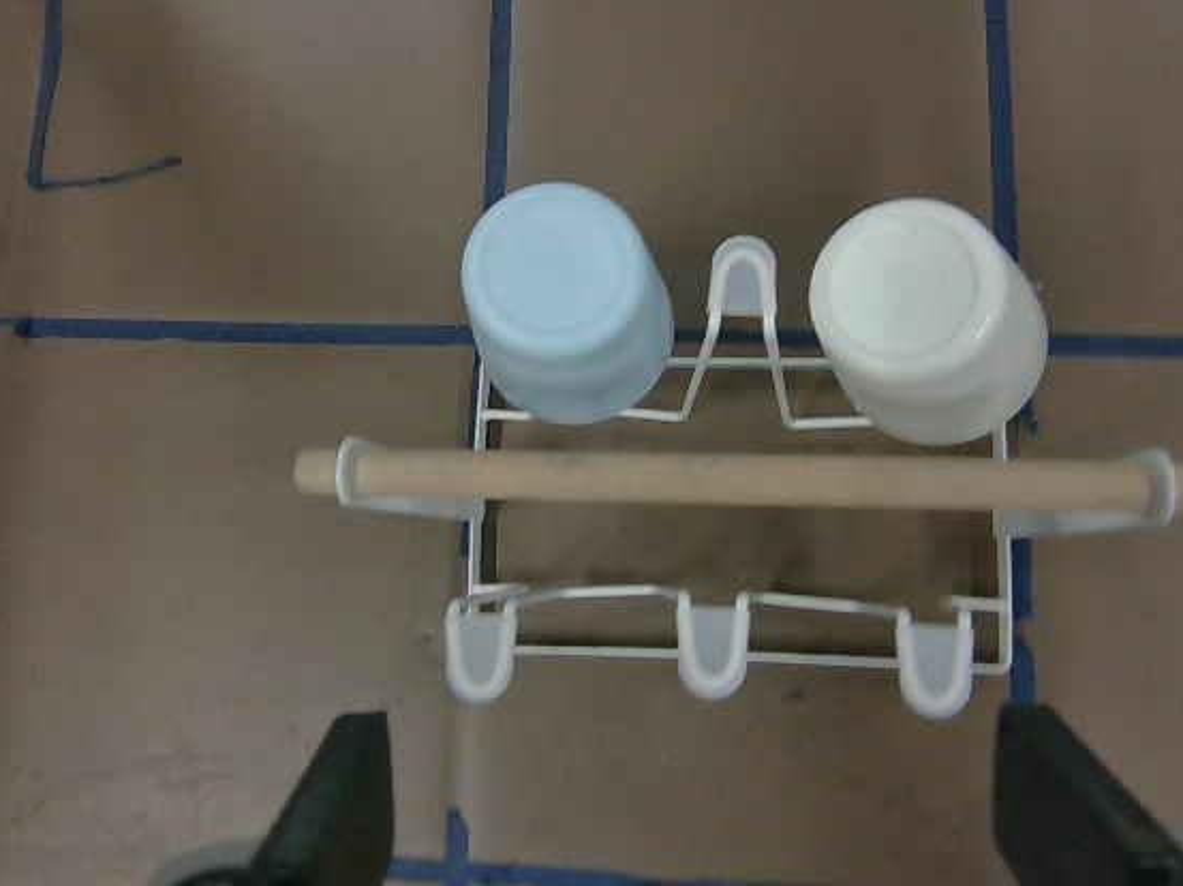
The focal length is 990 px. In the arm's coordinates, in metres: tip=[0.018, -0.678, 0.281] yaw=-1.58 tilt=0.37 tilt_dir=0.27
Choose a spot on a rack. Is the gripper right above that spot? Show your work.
Rack: pixel (739, 655)
Spot straight below the gripper: (708, 685)
Gap right in the image ≈ 0.009 m
Gap up in the image ≈ 0.008 m
Image right, in the arm's axes = (cos(yaw), sin(yaw)) = (cos(-1.58), sin(-1.58)) = (-0.009, -1.000)
Image up, in the arm's axes = (-sin(yaw), cos(yaw)) = (1.000, -0.009)
Move = gap right × image right + gap up × image up = 0.009 × (-0.009, -1.000) + 0.008 × (1.000, -0.009) = (0.008, -0.009) m
New position = tip + move = (0.018, -0.678) + (0.008, -0.009) = (0.026, -0.687) m
Length of the move = √(0.008² + (-0.009)²) = 0.012 m
Lined up (within 0.02 m)? 0.012 < 0.02, so yes
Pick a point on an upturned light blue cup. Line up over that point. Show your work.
Upturned light blue cup: pixel (561, 298)
Spot straight below the gripper: (708, 685)
Gap right in the image ≈ -0.039 m
Gap up in the image ≈ 0.114 m
Image right, in the arm's axes = (cos(yaw), sin(yaw)) = (cos(-1.58), sin(-1.58)) = (-0.009, -1.000)
Image up, in the arm's axes = (-sin(yaw), cos(yaw)) = (1.000, -0.009)
Move = gap right × image right + gap up × image up = -0.039 × (-0.009, -1.000) + 0.114 × (1.000, -0.009) = (0.114, 0.038) m
New position = tip + move = (0.018, -0.678) + (0.114, 0.038) = (0.132, -0.640) m
Length of the move = √(0.114² + 0.038²) = 0.120 m
Lined up to begin with (within 0.02 m)? 0.120 ≥ 0.02, so no
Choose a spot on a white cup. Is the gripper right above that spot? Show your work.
White cup: pixel (927, 322)
Spot straight below the gripper: (708, 685)
Gap right in the image ≈ 0.069 m
Gap up in the image ≈ 0.103 m
Image right, in the arm's axes = (cos(yaw), sin(yaw)) = (cos(-1.58), sin(-1.58)) = (-0.009, -1.000)
Image up, in the arm's axes = (-sin(yaw), cos(yaw)) = (1.000, -0.009)
Move = gap right × image right + gap up × image up = 0.069 × (-0.009, -1.000) + 0.103 × (1.000, -0.009) = (0.102, -0.070) m
New position = tip + move = (0.018, -0.678) + (0.102, -0.070) = (0.120, -0.748) m
Length of the move = √(0.102² + (-0.070)²) = 0.124 m
Lined up (within 0.02 m)? 0.124 ≥ 0.02, so no
